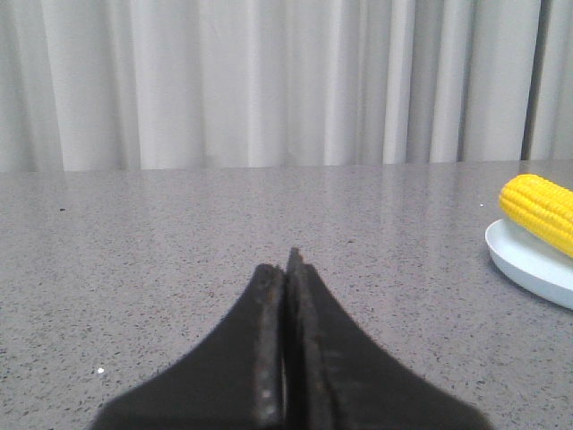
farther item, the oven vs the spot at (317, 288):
Not visible.
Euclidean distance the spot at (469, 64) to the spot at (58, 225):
68.6 cm.
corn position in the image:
(539, 207)
